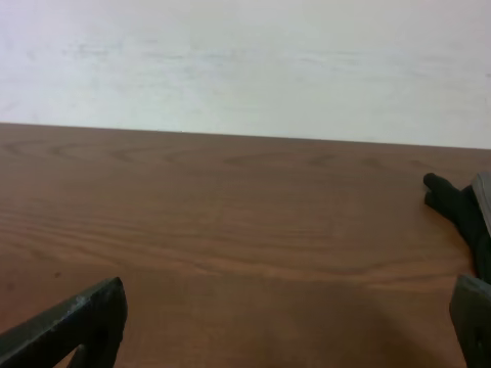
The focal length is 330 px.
(1) how far ahead along the gripper direction is the dark cloth at [453, 202]
[millimetres] Roughly is fine. Leave out the unit.
Solution: 289
(2) What's the horizontal offset of the dark cloth at [453, 202] from the tool tip in this view (millimetres)? Roughly is fine. Leave out the unit. Count left as positive.
Solution: -205
